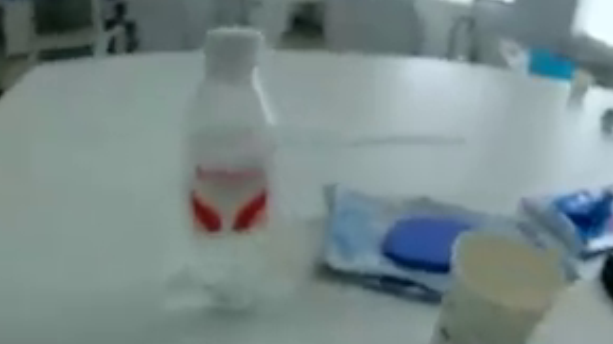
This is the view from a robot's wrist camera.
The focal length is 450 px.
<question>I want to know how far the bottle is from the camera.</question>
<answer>roughly 9.1 inches</answer>
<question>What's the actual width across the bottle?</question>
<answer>roughly 1.8 inches</answer>
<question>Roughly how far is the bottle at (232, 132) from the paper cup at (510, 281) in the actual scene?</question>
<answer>roughly 6.7 inches</answer>
